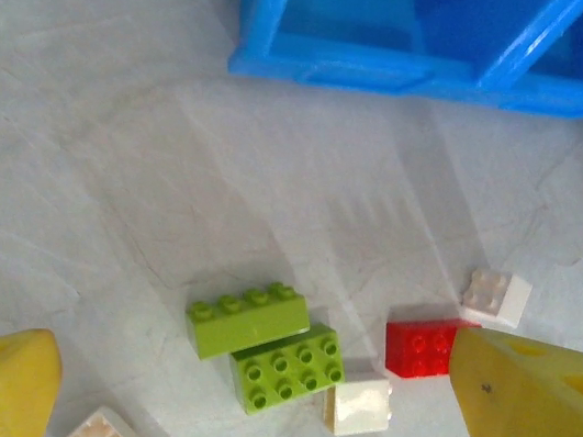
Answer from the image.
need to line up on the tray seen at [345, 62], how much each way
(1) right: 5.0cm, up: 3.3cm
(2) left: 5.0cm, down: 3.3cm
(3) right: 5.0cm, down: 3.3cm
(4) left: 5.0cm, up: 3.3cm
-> (1)
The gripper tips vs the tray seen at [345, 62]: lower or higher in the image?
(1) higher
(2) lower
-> (2)
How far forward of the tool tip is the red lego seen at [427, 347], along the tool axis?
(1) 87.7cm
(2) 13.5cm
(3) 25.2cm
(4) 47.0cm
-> (2)
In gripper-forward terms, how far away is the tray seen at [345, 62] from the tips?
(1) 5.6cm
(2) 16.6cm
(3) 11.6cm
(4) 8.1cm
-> (2)
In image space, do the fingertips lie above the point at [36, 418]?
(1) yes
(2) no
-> (1)
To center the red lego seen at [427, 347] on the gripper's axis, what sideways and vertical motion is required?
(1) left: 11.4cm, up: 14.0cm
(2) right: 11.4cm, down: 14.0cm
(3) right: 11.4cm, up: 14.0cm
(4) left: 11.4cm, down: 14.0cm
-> (2)
